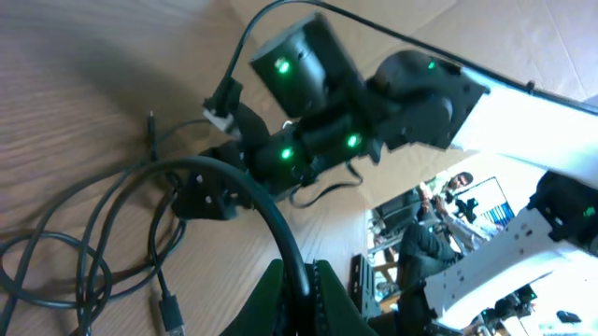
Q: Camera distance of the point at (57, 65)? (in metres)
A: 0.321
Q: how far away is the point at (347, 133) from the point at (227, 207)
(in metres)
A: 0.124
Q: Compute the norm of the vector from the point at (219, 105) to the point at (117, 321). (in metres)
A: 0.210
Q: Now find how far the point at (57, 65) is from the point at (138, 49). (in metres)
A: 0.144
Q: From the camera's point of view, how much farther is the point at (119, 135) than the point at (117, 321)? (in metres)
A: 0.096
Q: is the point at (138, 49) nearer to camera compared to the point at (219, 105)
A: No
